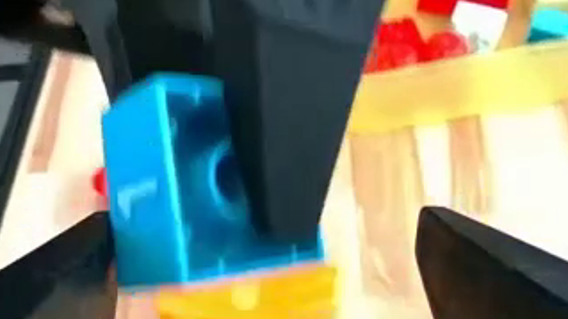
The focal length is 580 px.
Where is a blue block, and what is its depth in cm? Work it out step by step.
Pixel: (186, 237)
Endpoints: (196, 77), (222, 277)
Size in the image = sqrt((222 - 196)^2 + (277 - 77)^2) = 202 px
Actual size: about 3.2 cm
Depth = focal length * actual size / size in the image = 580 * 3.2 / 202 = 9.2 cm
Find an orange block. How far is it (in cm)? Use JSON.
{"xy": [276, 305], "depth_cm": 29.5}
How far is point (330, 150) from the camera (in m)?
0.098
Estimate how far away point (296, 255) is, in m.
0.097
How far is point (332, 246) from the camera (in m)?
0.342
